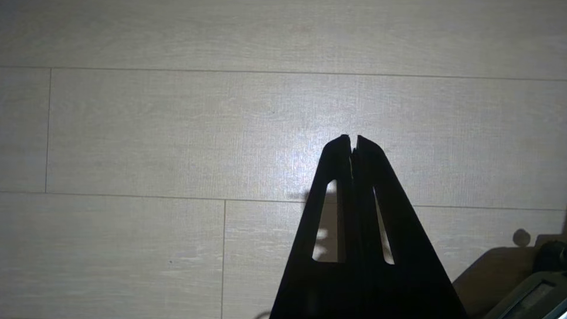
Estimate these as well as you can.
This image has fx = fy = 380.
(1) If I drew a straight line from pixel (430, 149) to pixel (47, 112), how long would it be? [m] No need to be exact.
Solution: 0.60
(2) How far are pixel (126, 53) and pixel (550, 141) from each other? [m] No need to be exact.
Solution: 0.67
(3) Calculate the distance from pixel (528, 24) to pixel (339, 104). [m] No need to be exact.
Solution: 0.31
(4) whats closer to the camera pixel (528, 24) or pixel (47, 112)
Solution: pixel (528, 24)
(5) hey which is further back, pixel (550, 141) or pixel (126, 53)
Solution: pixel (126, 53)
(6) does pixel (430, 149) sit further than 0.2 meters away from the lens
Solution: yes
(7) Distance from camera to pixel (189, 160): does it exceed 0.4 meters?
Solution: yes
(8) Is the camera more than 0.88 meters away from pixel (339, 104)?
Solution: no
